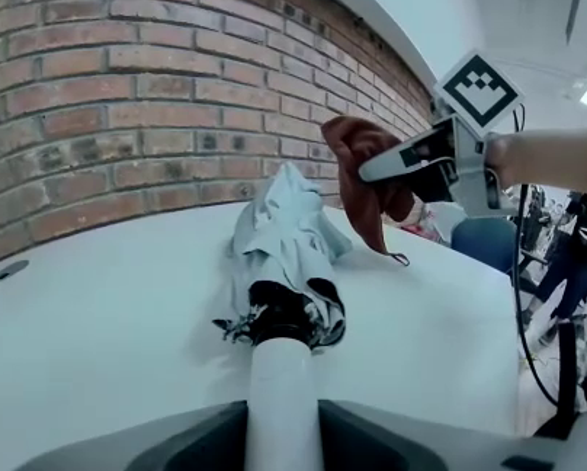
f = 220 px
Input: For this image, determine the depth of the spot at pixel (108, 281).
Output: 7.5 in
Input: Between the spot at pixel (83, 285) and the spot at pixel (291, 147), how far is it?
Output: 24.3 in
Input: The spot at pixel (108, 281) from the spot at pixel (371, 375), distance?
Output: 10.6 in
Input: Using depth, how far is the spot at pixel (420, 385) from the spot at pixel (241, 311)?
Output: 4.9 in
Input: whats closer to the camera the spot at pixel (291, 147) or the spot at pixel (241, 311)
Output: The spot at pixel (241, 311)
